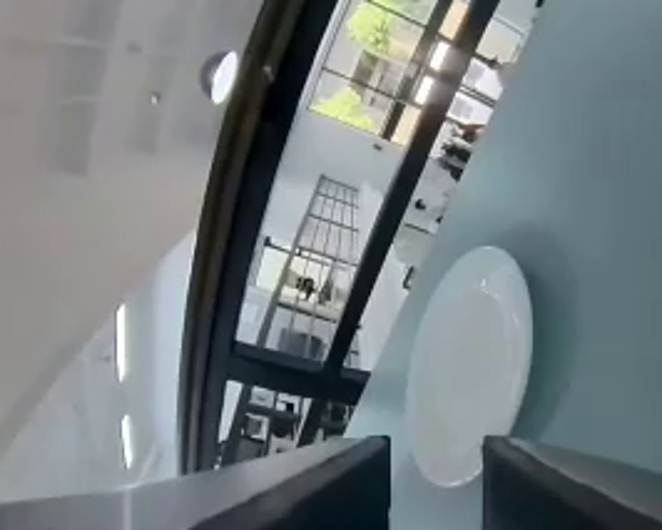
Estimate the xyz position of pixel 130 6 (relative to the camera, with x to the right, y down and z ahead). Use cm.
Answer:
(-230.7, -270.5, 357.5)

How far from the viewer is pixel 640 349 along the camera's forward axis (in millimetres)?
104

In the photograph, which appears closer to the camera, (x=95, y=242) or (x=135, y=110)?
(x=95, y=242)

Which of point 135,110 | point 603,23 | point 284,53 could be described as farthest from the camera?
point 135,110

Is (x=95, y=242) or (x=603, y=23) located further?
(x=95, y=242)

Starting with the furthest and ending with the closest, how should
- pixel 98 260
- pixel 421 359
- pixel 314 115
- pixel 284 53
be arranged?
pixel 314 115 → pixel 98 260 → pixel 284 53 → pixel 421 359

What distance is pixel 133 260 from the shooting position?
3.482 meters

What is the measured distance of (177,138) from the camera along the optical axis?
578.3 cm

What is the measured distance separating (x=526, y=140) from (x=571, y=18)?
11.0 centimetres

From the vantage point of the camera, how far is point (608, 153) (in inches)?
5.83

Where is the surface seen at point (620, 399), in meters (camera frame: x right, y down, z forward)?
(0.104, 0.052, 0.107)

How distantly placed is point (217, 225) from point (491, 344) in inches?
15.94

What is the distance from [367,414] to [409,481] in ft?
0.523

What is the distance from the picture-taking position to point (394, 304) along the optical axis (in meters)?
3.742

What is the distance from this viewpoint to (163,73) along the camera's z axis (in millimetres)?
4692

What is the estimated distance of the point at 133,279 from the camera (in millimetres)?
3286

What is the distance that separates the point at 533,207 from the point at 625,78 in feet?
0.306

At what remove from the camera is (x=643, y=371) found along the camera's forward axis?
0.330ft

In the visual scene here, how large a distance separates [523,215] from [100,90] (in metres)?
4.899

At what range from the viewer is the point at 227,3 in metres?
4.958

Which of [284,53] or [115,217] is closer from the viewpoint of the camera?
[284,53]

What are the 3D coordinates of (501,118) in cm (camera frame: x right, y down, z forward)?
(14.5, -13.2, 29.5)

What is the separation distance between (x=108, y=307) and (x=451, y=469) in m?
3.274
